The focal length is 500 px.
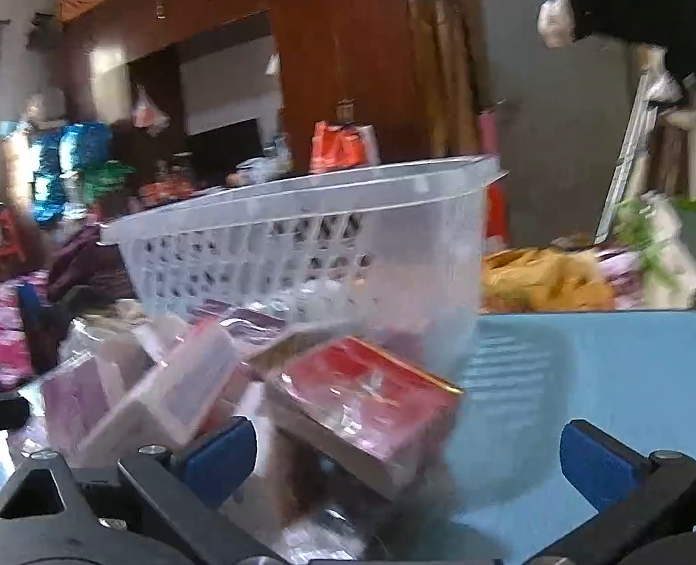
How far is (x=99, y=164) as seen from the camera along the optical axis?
304.5cm

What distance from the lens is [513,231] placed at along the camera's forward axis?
8.751 ft

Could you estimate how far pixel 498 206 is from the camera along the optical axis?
2.584 m

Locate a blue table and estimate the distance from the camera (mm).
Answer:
(616, 367), 280 mm

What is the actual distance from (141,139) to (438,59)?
2.010 meters

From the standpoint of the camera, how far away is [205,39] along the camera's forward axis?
2.863 m

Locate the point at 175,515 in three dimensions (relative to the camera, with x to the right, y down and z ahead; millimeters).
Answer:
(-28, 35, 69)

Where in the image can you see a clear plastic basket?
[308,247]

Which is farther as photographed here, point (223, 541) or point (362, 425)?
point (362, 425)

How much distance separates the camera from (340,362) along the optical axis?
0.638ft

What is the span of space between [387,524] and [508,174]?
2.659m

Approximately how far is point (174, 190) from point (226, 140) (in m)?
0.472

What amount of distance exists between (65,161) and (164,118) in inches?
29.74

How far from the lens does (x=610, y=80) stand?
2265mm

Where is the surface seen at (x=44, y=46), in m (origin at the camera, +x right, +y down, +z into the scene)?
(-2.541, -1.930, 3.204)

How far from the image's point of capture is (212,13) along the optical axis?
2.627 metres

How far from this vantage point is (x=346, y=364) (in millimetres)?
194

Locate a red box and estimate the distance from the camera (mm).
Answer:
[369,394], 179 mm
